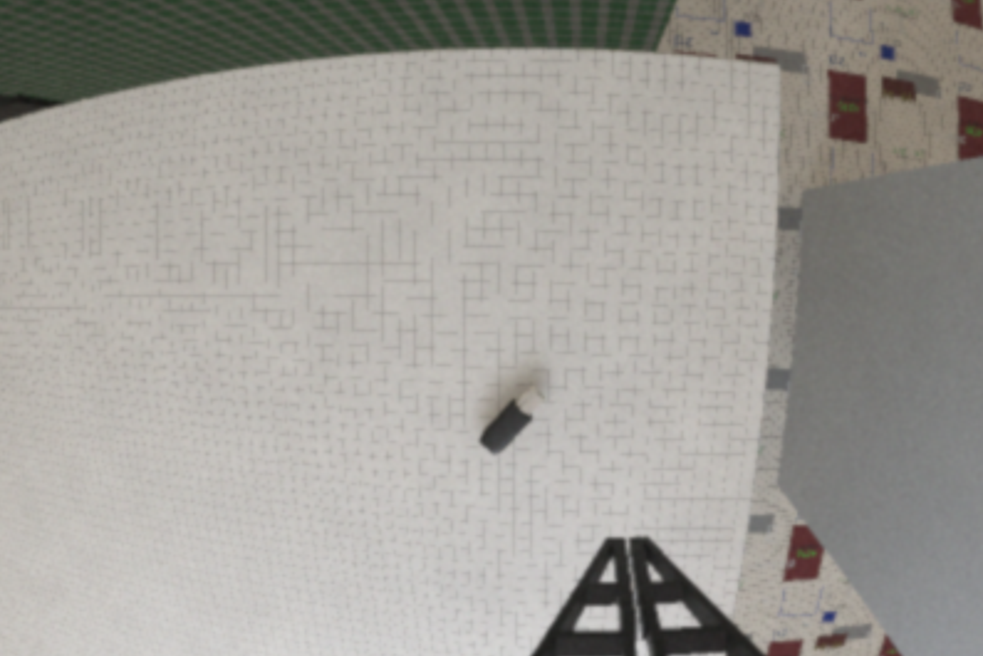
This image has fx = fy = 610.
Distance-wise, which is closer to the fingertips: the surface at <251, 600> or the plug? Of the surface at <251, 600> and the plug, the manipulator's fingertips sit nearer to the plug.
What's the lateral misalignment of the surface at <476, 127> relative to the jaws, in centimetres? The left/right displacement of the surface at <476, 127> relative to the tool tip is 7.8cm to the left.
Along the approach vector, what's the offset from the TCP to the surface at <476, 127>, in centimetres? The axial distance from the jaws to the surface at <476, 127> is 24.5cm.
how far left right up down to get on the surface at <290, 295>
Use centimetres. To face the surface at <290, 295> head-on, the hand should translate 20.9cm to the left and 4.6cm up.
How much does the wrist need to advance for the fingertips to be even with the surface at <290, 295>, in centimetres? The remaining forward travel before the fingers are even with the surface at <290, 295> is 24.7cm.
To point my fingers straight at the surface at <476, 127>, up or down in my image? In image space, the end effector points at the surface at <476, 127> after moving up.
